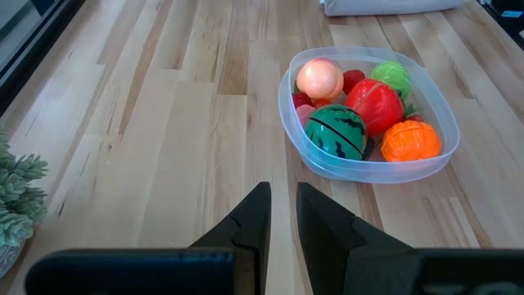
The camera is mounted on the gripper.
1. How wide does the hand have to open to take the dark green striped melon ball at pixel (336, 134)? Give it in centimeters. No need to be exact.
about 6 cm
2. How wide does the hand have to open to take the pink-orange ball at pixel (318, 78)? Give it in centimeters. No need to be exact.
about 5 cm
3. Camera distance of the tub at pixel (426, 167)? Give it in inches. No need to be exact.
about 10 in
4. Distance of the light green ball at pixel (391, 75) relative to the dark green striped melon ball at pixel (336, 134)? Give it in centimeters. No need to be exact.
about 11 cm
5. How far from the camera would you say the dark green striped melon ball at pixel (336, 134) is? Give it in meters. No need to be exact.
about 0.24 m
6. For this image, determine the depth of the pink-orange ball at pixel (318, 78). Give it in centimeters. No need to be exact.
about 29 cm
